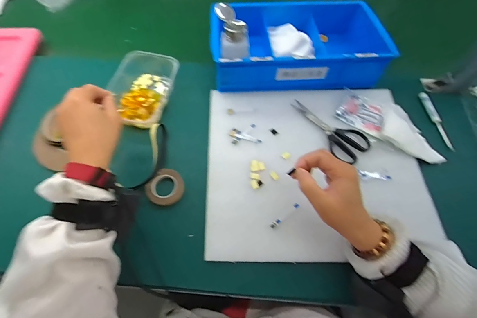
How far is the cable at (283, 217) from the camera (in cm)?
40.5
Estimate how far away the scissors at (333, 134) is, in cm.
47.3
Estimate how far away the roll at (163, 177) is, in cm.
43.0
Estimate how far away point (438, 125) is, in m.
0.47
